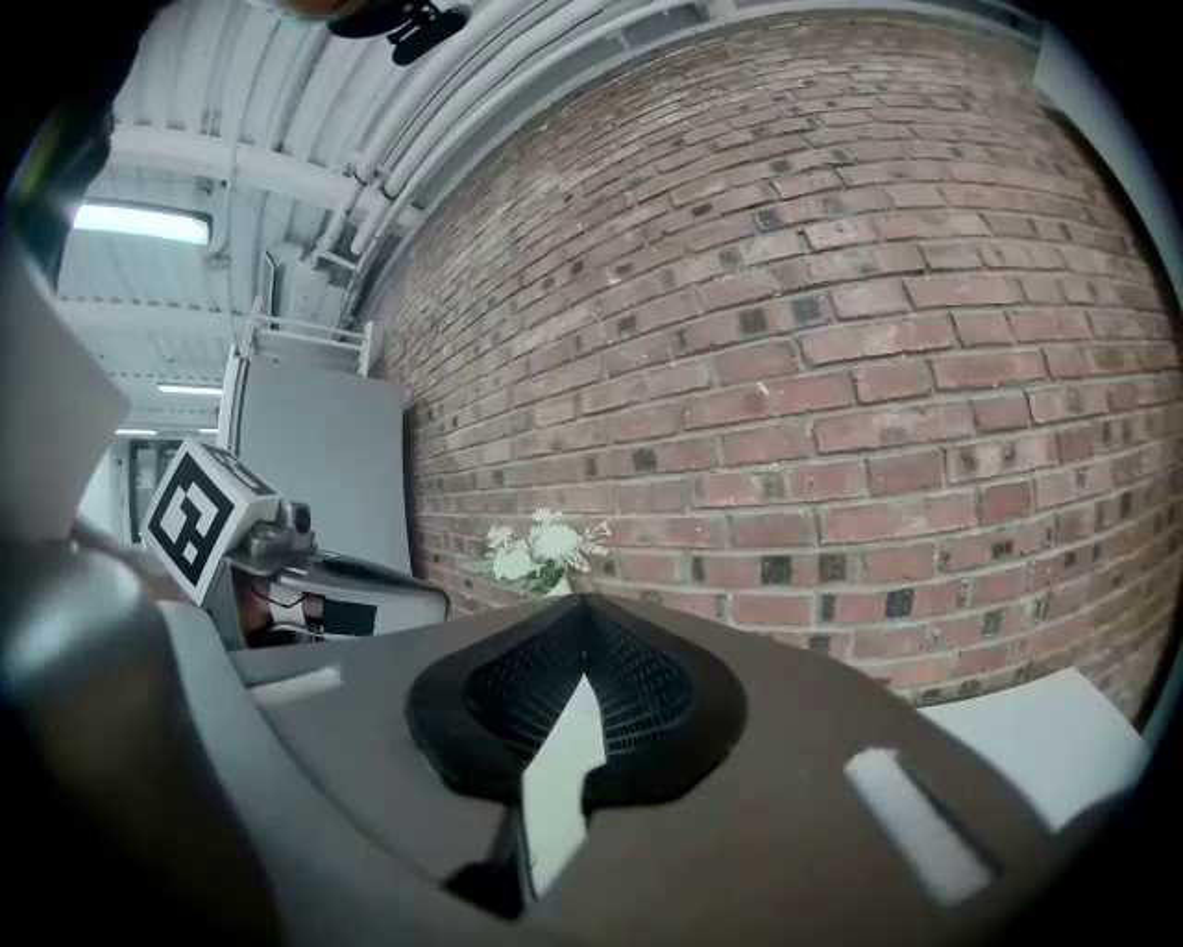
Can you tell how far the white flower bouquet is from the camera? Close to 41.6 cm.
